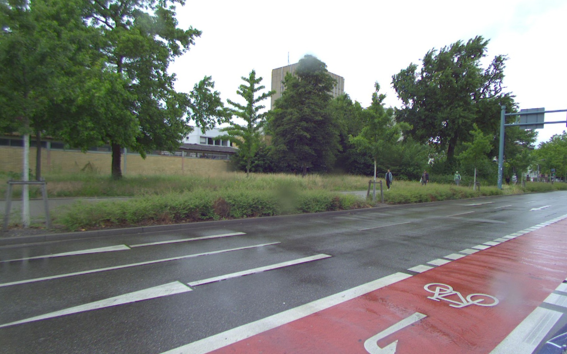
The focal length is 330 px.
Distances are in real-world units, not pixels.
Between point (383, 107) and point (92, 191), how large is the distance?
45.3ft

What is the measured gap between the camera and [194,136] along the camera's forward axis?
5669 centimetres

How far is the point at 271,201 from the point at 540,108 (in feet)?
95.2

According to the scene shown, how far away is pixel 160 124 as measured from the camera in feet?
60.4

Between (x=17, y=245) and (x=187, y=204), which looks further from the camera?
(x=187, y=204)

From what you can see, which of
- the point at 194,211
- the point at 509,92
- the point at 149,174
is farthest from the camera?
the point at 509,92

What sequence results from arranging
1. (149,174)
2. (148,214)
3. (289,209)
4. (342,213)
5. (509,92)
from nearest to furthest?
(148,214)
(289,209)
(342,213)
(149,174)
(509,92)

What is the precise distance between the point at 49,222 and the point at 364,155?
3629 cm

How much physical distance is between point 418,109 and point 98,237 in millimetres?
40826

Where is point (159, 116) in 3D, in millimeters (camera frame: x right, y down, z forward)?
(-7068, -3323, 19193)

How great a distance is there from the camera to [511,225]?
1073 centimetres

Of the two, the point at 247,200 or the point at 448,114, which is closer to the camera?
the point at 247,200

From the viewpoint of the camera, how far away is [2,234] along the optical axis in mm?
7157

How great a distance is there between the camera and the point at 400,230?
9.36 m

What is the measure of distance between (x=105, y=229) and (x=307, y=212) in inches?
275

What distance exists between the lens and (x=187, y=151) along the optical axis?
3194 cm

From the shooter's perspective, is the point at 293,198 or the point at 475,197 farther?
the point at 475,197

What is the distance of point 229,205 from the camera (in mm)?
10712

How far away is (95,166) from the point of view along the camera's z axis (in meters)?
26.3

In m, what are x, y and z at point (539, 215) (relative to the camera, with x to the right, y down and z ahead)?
(10.49, 1.53, 13.48)

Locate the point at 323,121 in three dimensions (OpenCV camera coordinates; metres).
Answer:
(3.54, -4.68, 29.25)

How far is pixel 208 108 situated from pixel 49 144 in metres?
12.6

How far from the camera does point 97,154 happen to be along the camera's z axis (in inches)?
1039
